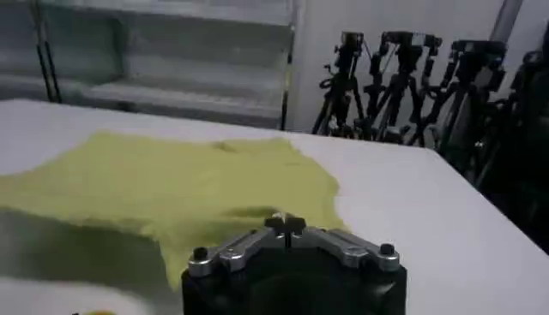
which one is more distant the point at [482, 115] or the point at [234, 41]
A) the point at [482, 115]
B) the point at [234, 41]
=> B
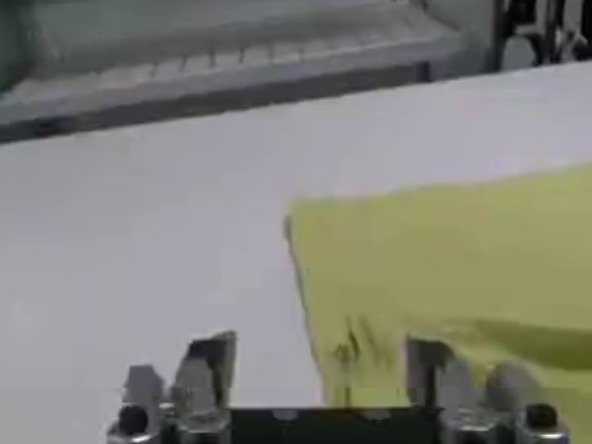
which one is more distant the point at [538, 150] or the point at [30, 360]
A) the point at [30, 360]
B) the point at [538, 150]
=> B
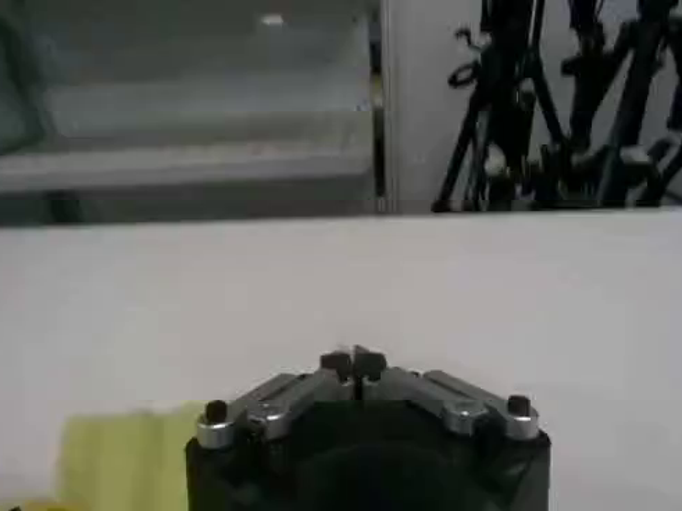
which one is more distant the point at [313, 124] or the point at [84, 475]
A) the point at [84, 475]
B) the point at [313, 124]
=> B
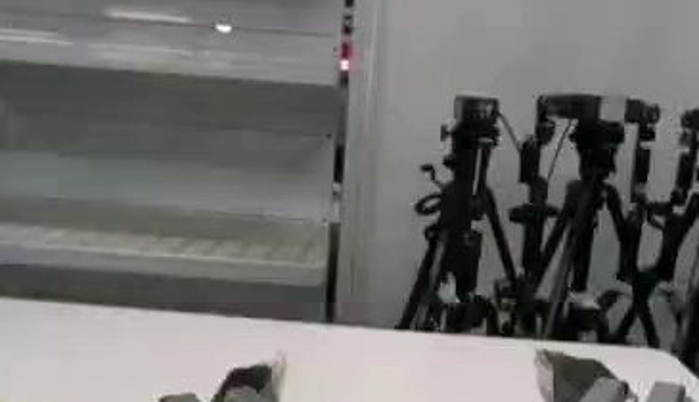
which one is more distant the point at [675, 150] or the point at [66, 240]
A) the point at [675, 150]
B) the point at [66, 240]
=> A
